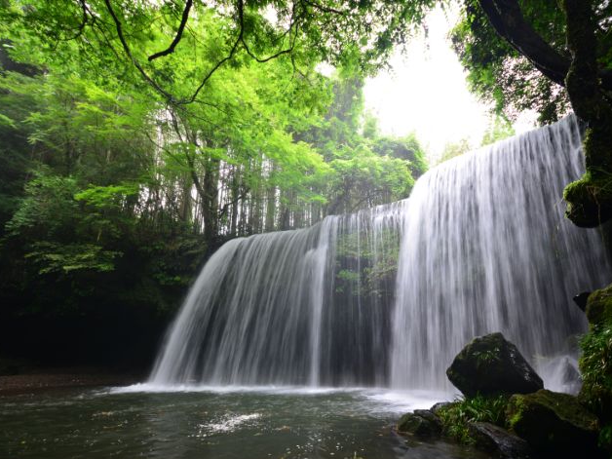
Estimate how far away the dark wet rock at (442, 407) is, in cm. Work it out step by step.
Opposite edges: (432, 413), (451, 401)
True span ≈ 36.1 cm
Span in the image = √((451 - 432)² + (413 - 401)²) = 22 px
Focal length ≈ 320 px
Depth = focal length · true span / span in the image = 320 · 36.1 / 22 = 525.1 cm
